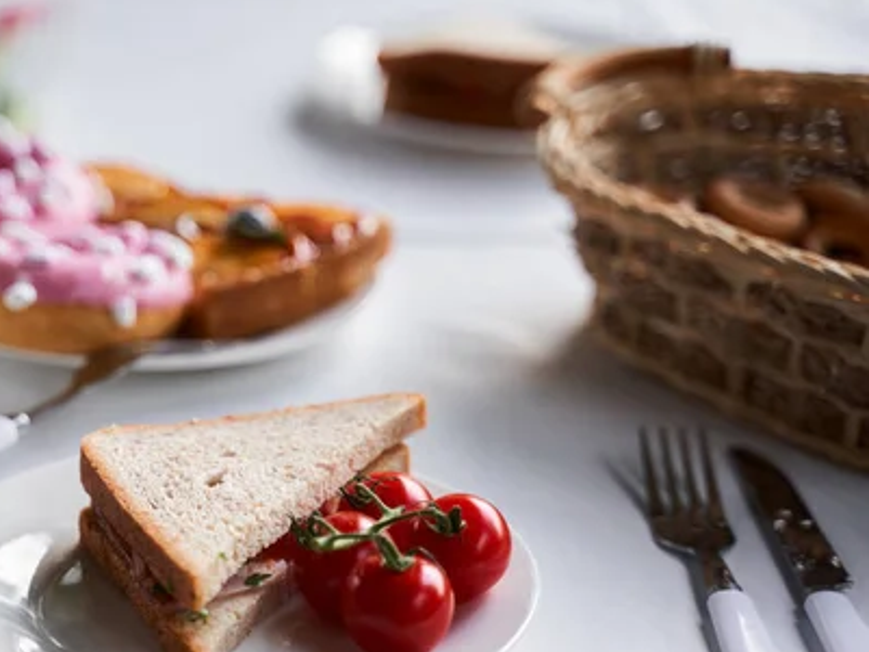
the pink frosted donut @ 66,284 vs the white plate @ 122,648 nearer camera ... the white plate
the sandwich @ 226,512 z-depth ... 0.722 metres
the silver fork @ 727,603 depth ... 0.728 metres
